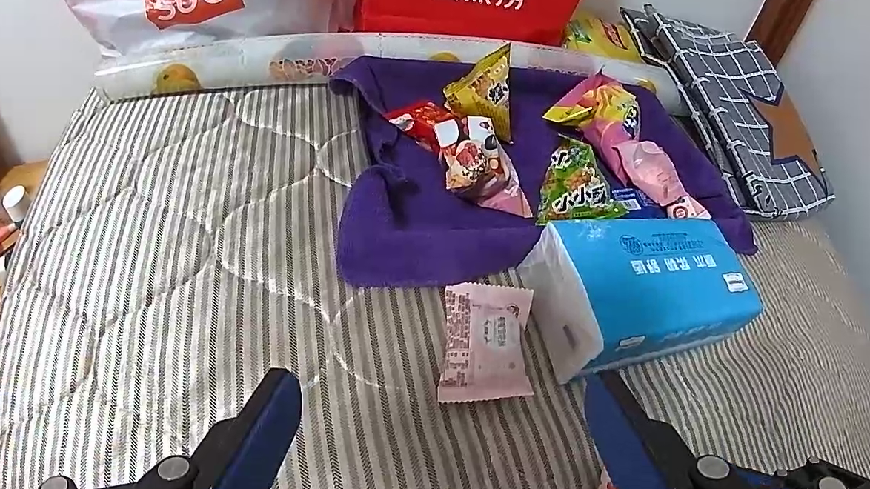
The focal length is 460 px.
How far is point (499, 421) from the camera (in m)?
0.244
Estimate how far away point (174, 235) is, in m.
0.273
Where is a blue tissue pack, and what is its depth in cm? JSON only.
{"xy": [652, 290], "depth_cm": 24.7}
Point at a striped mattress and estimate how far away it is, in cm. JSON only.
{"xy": [169, 261], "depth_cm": 26.0}
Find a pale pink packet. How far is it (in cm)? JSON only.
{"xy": [485, 341], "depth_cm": 25.4}
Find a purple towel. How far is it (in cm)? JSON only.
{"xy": [391, 252], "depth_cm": 26.7}
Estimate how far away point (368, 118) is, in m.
0.342
